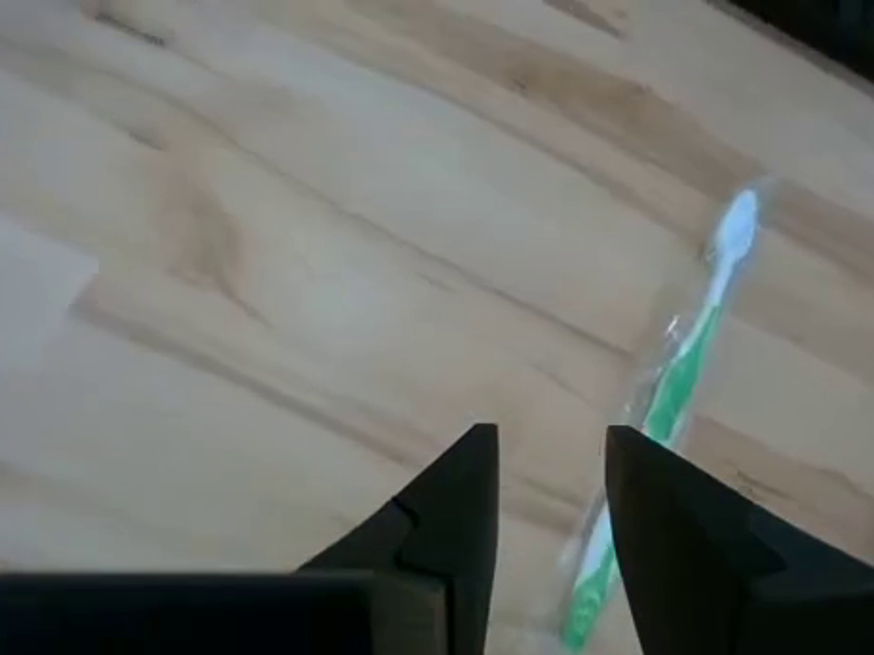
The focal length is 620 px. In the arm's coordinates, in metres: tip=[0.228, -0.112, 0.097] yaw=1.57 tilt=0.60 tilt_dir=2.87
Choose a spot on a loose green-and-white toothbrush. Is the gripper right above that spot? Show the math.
Loose green-and-white toothbrush: at (665, 411)
Going straight down, the gripper lands at: (465, 463)
Gap right in the picture ~ 0.076 m
Gap up in the picture ~ 0.020 m
Picture right, in the arm's axes = (cos(yaw), sin(yaw)) = (cos(1.57), sin(1.57)) = (0.001, 1.000)
Picture up, in the arm's axes = (-sin(yaw), cos(yaw)) = (-1.000, 0.001)
Move = gap right * picture right + gap up * picture up = 0.076 * (0.001, 1.000) + 0.020 * (-1.000, 0.001) = (-0.020, 0.076) m
New position = tip + move = (0.228, -0.112) + (-0.020, 0.076) = (0.208, -0.036) m
Length of the move = sqrt((-0.020)**2 + 0.076**2) = 0.079 m
Lined up (within 0.02 m)? 0.079 >= 0.02, so no
